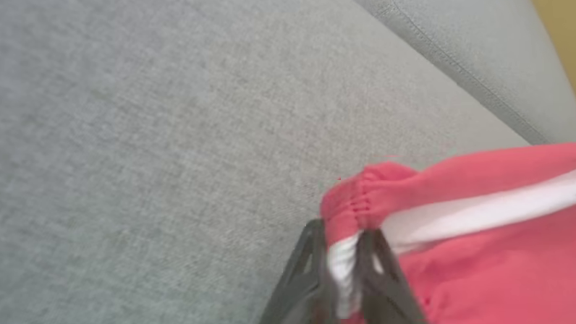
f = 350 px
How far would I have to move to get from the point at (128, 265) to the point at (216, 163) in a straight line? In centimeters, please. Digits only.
4.1
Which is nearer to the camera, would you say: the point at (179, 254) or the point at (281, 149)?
point at (179, 254)
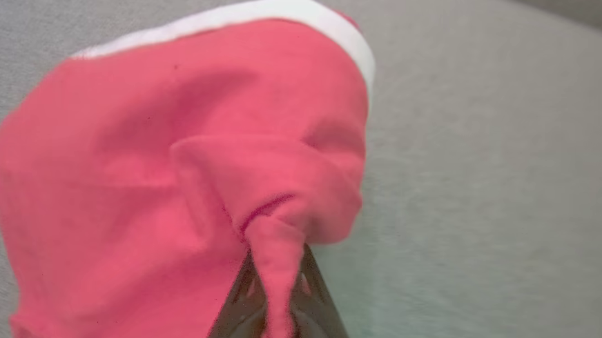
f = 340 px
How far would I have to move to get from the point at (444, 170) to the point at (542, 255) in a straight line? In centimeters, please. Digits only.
6.6
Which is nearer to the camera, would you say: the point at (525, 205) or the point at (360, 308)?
point at (360, 308)
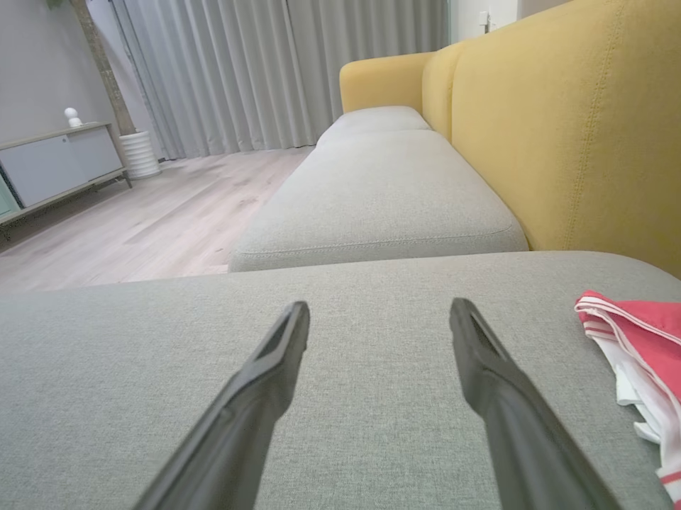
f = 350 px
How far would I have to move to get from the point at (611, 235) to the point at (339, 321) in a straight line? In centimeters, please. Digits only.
46.3
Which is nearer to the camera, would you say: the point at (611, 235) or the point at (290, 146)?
point at (611, 235)
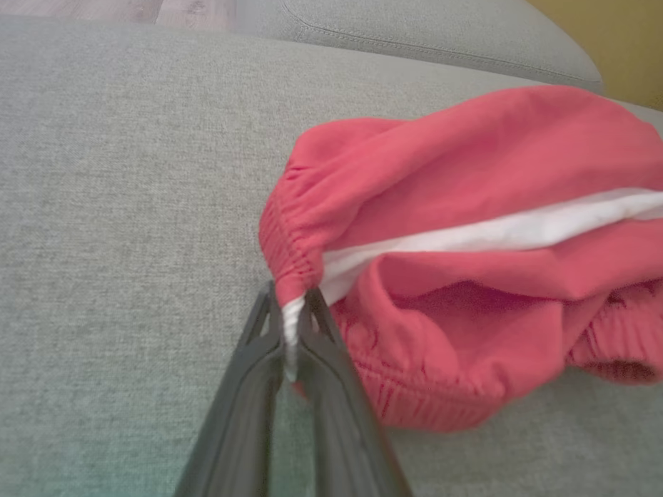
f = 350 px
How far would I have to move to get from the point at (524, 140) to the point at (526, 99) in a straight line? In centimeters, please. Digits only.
2.0
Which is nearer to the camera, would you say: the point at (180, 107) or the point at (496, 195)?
point at (496, 195)
